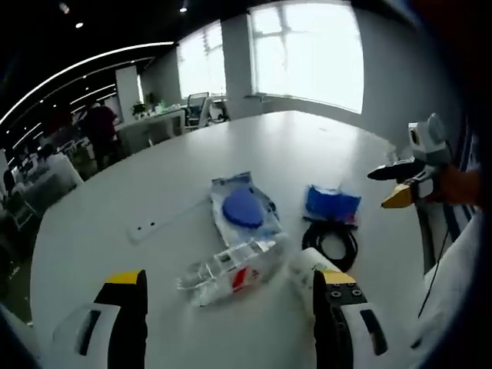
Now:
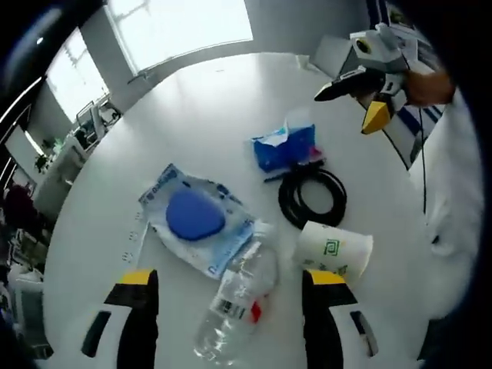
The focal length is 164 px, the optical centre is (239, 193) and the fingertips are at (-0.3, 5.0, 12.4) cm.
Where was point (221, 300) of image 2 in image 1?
[225, 254]
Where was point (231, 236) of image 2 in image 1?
[258, 234]
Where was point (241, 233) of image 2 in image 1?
[265, 235]
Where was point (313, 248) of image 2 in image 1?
[306, 263]
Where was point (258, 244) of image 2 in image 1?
[273, 242]
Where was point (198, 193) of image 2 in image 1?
[255, 200]
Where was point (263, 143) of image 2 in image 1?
[315, 189]
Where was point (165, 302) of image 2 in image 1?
[184, 240]
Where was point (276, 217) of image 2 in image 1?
[296, 242]
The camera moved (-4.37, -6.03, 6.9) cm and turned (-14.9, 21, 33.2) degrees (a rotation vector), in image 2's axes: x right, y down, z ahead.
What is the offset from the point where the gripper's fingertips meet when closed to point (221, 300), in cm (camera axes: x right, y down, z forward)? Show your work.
In image 1: (225, 254)
Lens distortion: too large to triangulate
Depth ≈ 17.1 cm
Right of the camera ≈ -2.4 cm
Down from the camera ≈ 13.4 cm
From the fingertips = (right, down, depth) - fingertips = (-2.4, 13.4, 17.1) - (-0.3, 5.0, 12.4) = (-2.1, 8.4, 4.7) cm
Is that point where the fingertips would close? no
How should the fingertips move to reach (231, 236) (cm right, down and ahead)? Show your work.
In image 1: (258, 234)
Lens distortion: small
Corrected for the turn = (258, 234) rotated by (14.9, -21, -33.2) degrees = (207, 193)
Parallax in y = 193 - 236 = -43 px
Pixels from centre = 193 - 193 = 0 px
Depth = (focal length · move down - pixels from centre · move ahead) / parallax = (164 · (-6.03) - 0 · 6.9) / (-43) = (-988.92 - 0) / (-43) = -988.92 / (-43) = 23.0 cm
Right of the camera ≈ -1.2 cm
Down from the camera ≈ 6.2 cm
From the fingertips = (right, down, depth) - fingertips = (-1.2, 6.2, 23.0) - (-0.3, 5.0, 12.4) = (-0.9, 1.2, 10.6) cm
Is that point where the fingertips would close? no
